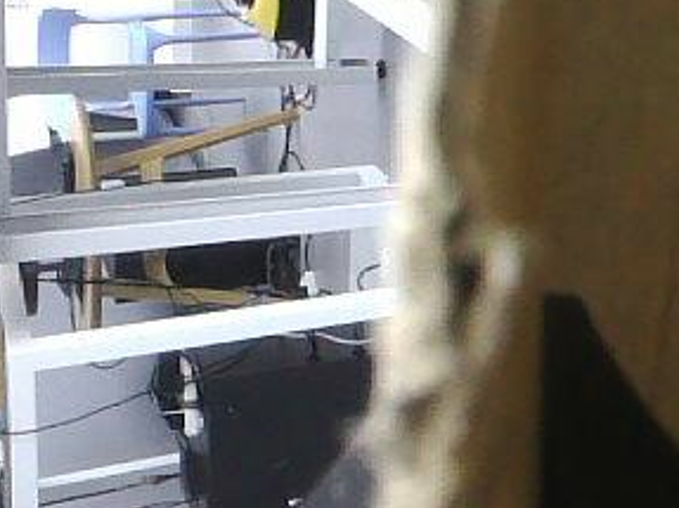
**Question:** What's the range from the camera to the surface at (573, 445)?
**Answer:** 0.09 m.

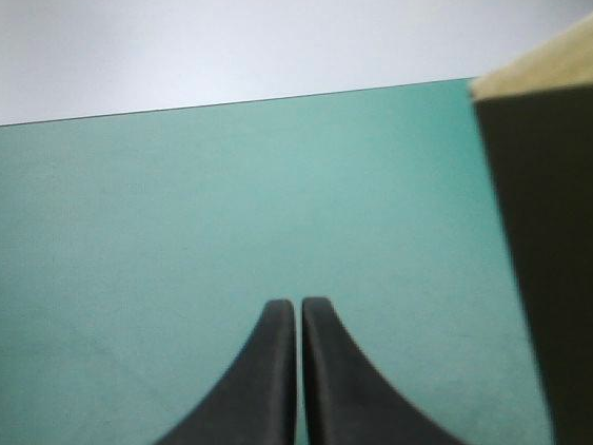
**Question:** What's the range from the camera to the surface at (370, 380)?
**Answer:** 0.08 m.

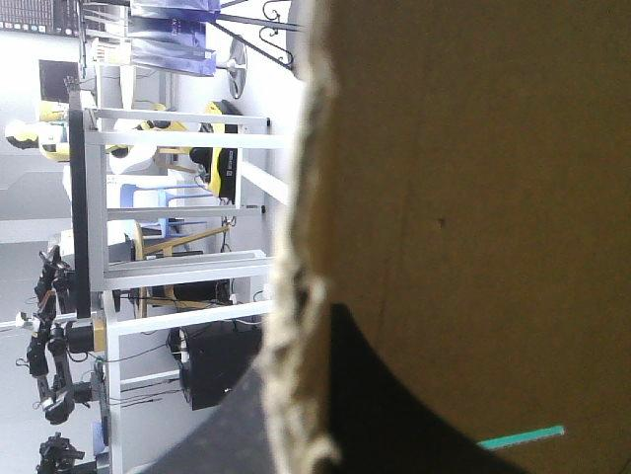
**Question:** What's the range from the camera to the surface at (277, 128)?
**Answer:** 2.91 m.

